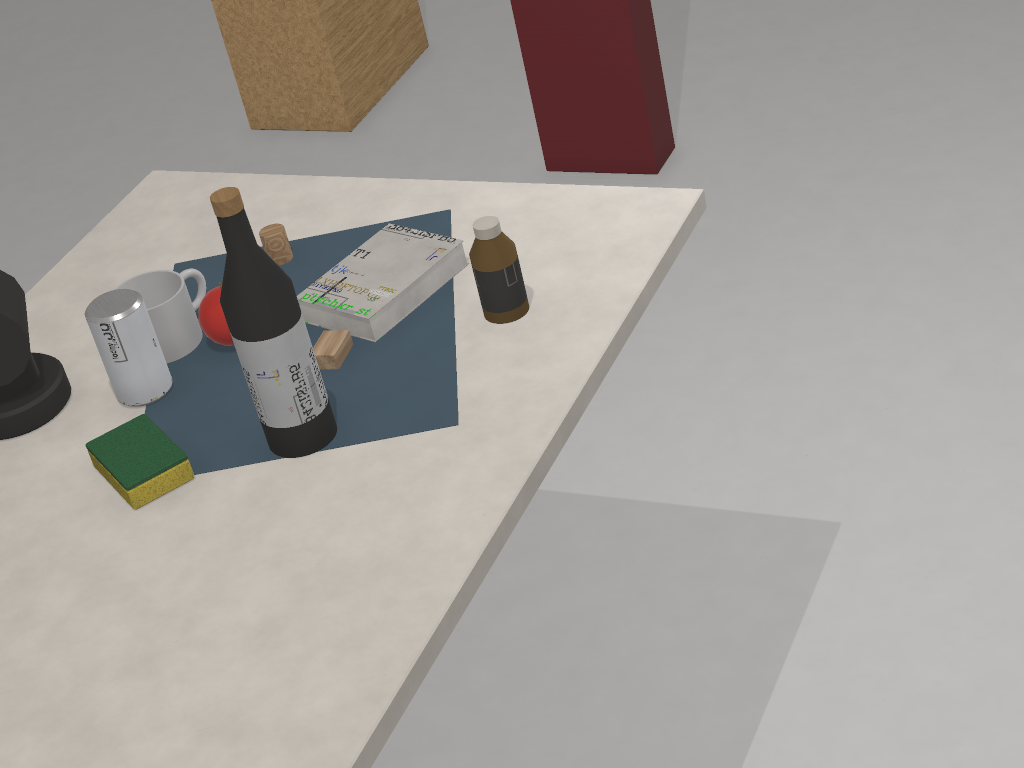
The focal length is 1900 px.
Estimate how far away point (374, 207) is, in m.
2.431
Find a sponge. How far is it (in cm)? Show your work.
Location: (140, 461)
Edge pixels: (106, 478), (173, 442)
Span in the image = √((173 − 106)² + (478 − 442)²) = 76 px
Real span ≈ 7.9 cm
Distance = focal length × real span ÷ span in the image = 1900 × 7.9 ÷ 76 = 197.5 cm
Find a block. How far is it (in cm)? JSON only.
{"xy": [332, 348], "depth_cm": 213.4}
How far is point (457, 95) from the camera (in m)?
4.644
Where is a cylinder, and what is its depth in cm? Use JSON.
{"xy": [276, 243], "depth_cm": 233.8}
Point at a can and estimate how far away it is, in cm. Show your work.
Location: (128, 347)
Edge pixels: (108, 292), (149, 403)
Span in the image = √((149 − 108)² + (403 − 292)²) = 118 px
Real span ≈ 13.3 cm
Distance = focal length × real span ÷ span in the image = 1900 × 13.3 ÷ 118 = 214.2 cm
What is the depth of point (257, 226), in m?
2.451
